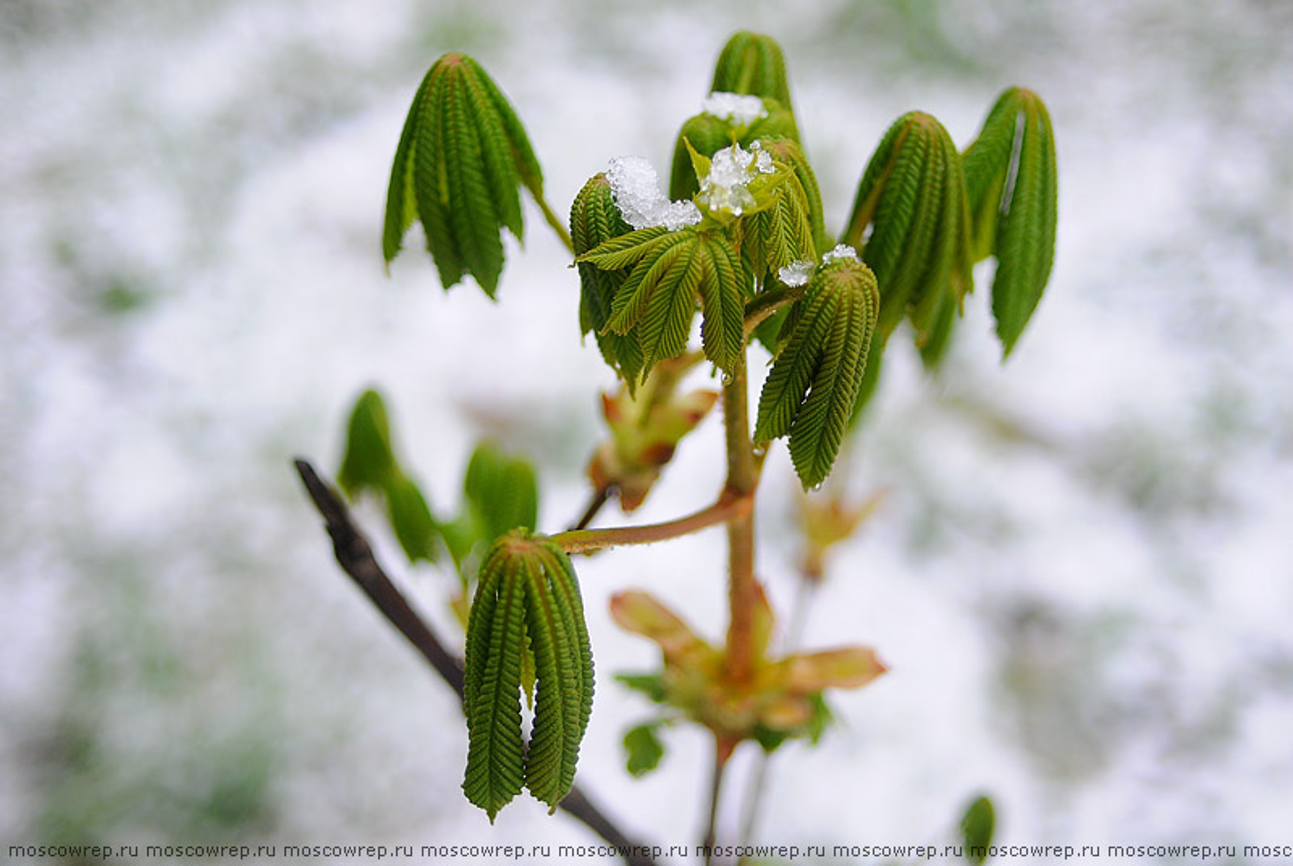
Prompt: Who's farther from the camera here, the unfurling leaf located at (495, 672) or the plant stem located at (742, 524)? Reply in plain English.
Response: The plant stem is more distant.

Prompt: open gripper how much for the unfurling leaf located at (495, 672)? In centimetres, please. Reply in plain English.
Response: About 1.8 cm.

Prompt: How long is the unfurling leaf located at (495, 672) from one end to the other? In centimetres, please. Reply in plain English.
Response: That's around 4.0 cm.

